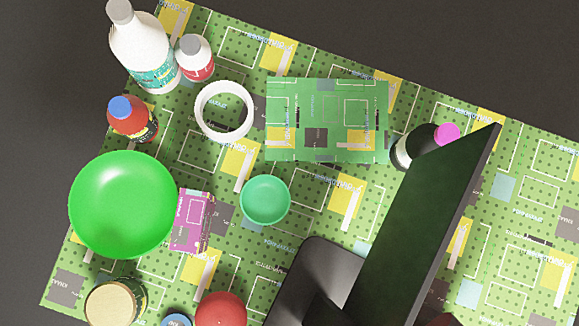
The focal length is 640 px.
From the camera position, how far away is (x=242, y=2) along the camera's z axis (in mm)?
1758

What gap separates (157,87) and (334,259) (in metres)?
0.392

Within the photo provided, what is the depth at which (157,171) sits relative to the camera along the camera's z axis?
3.314 feet

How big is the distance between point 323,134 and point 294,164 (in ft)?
0.225

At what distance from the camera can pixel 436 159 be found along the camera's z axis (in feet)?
2.485

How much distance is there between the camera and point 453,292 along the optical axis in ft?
3.392

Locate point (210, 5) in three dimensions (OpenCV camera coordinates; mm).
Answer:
(-218, -435, 1752)

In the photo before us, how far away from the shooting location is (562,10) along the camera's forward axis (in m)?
1.802

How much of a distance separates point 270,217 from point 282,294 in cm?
12.3

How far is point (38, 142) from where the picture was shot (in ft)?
5.544

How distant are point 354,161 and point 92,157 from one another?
2.994 ft

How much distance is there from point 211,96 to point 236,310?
34.8 cm

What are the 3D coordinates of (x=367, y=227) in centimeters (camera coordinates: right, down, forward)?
(12.8, 10.5, 103.8)

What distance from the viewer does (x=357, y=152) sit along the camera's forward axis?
3.396ft

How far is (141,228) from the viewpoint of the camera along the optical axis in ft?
3.334

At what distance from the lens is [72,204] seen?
38.92 inches

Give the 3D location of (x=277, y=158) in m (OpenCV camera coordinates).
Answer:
(-0.019, -0.007, 1.027)

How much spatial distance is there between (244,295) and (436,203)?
1.495 ft
